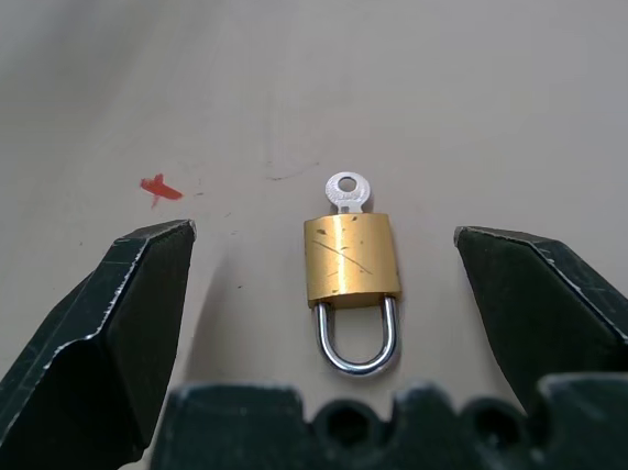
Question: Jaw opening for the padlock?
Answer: Roughly 2.2 cm.

